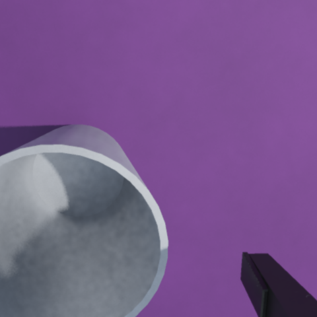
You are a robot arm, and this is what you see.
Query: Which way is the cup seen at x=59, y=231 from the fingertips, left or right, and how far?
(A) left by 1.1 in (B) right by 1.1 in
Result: A
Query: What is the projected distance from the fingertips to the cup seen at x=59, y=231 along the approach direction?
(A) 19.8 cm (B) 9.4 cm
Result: B
